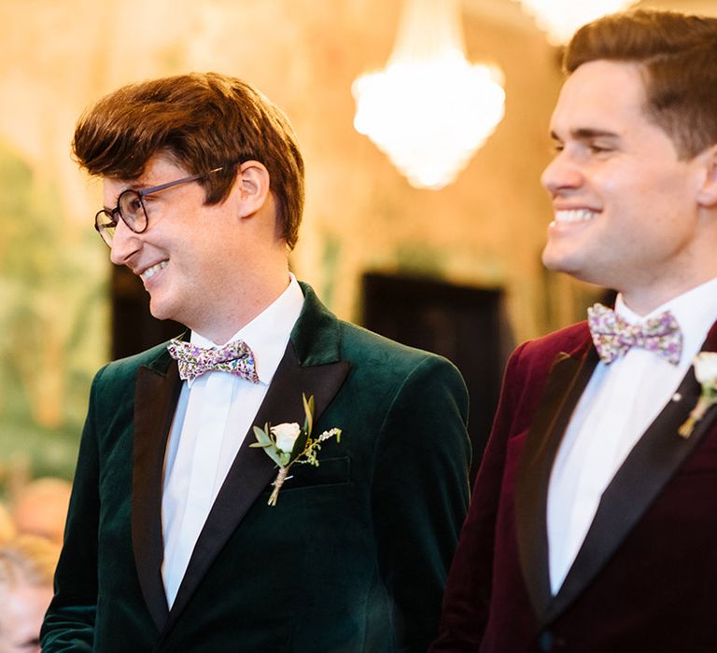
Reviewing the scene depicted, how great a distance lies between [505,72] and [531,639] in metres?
9.44

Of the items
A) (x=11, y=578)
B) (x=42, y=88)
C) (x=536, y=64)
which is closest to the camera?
(x=11, y=578)

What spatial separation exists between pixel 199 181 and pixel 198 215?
8 cm

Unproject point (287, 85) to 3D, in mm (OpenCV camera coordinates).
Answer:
(-498, -1684, 8570)

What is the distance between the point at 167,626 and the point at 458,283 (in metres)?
7.95

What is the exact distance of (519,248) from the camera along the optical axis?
1099 cm

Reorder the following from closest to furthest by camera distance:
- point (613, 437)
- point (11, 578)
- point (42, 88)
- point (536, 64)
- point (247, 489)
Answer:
point (613, 437) → point (247, 489) → point (11, 578) → point (42, 88) → point (536, 64)

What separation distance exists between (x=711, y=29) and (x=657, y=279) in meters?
0.43

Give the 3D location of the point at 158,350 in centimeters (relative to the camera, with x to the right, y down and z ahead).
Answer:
(-49, 6, 298)

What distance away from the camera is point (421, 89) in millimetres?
8312

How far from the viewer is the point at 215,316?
2.84 metres

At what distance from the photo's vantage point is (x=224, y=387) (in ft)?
9.26

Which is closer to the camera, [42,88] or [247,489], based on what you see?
[247,489]

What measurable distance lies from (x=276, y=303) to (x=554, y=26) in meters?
5.75

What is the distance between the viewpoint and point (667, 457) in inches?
74.7

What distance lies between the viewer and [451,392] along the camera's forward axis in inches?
106

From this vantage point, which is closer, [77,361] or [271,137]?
[271,137]

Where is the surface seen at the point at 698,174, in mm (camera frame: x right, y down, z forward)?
(552, -246, 1993)

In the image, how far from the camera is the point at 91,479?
294cm

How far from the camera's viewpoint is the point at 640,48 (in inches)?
80.9

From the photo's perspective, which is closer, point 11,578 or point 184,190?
point 184,190

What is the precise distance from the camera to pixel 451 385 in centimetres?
270

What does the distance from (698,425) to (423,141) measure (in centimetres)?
675
